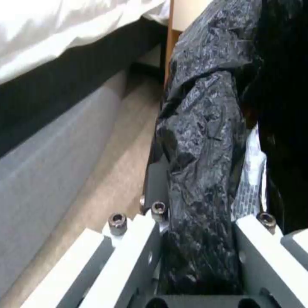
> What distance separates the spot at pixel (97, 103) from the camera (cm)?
Its depth is about 61.8 cm.
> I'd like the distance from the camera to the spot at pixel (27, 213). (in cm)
About 41.4 cm.
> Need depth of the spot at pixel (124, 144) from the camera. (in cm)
It's about 75.6 cm away.
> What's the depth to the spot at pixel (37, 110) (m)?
Maybe 0.404 m.
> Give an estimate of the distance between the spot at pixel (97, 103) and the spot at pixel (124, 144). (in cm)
They're about 17.2 cm apart.
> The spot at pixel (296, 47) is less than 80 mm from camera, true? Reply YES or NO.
NO
